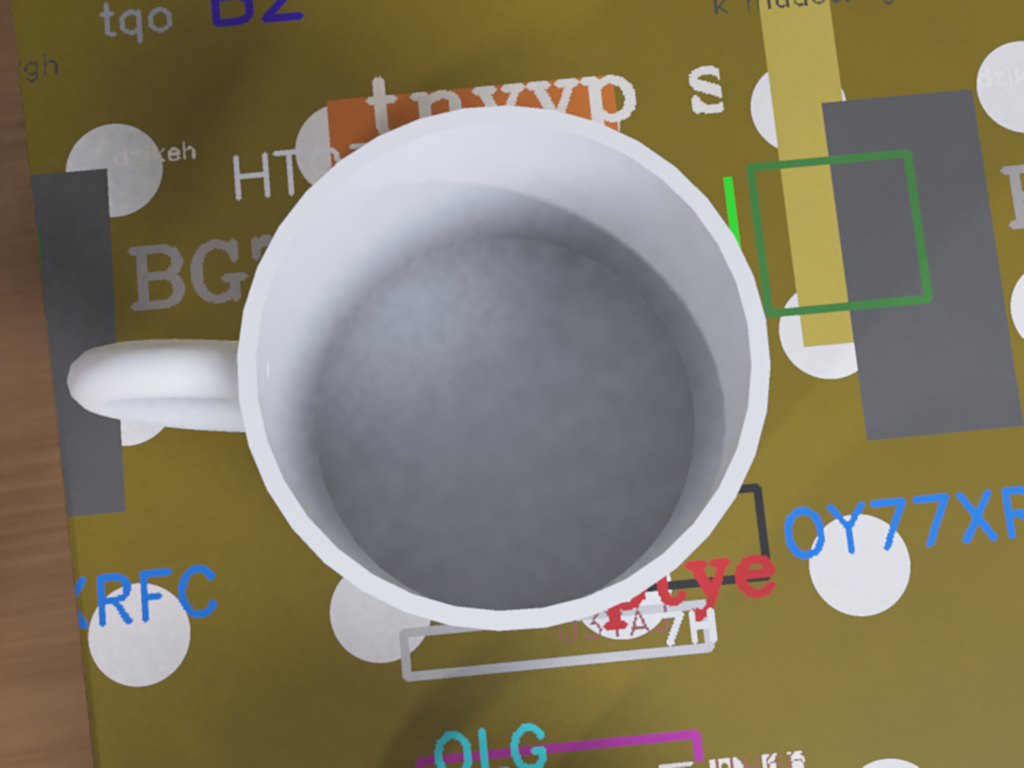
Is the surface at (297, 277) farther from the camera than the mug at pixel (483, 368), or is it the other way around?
The mug at pixel (483, 368) is farther.
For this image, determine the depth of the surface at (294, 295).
I'd estimate 0.26 m.
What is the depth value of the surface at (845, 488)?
0.31 m, roughly.
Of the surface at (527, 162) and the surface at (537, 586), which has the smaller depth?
The closer one is the surface at (527, 162).
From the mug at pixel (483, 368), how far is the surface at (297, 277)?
0.07 m or so.
